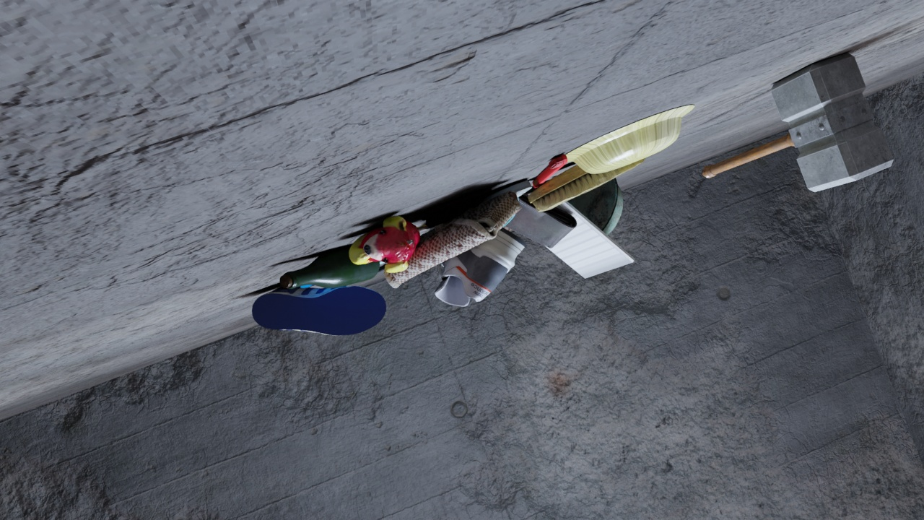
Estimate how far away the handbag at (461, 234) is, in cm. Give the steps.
Edge pixels: (385, 276), (520, 204)
Actual size ≈ 20.8 cm
Size in pixels = √((520 − 385)² + (276 − 204)²) = 153 px
Focal length ≈ 660 px
Depth = focal length × actual size ÷ size in pixels = 660 × 20.8 ÷ 153 = 89.7 cm
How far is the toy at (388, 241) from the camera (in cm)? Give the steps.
Edge pixels: (351, 245), (417, 245)
Actual size ≈ 8.4 cm
Size in pixels = 417 − 351 = 66 px
Depth = focal length × actual size ÷ size in pixels = 660 × 8.4 ÷ 66 = 84.0 cm
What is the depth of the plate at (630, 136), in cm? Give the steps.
Edge pixels: (567, 158), (695, 106)
Actual size ≈ 18.2 cm
Size in pixels = √((695 − 567)² + (158 − 106)²) = 138 px
Depth = focal length × actual size ÷ size in pixels = 660 × 18.2 ÷ 138 = 87.0 cm
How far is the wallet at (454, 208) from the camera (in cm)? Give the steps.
Edge pixels: (424, 219), (492, 188)
Actual size ≈ 10.5 cm
Size in pixels = √((492 − 424)² + (219 − 188)²) = 75 px
Depth = focal length × actual size ÷ size in pixels = 660 × 10.5 ÷ 75 = 92.4 cm
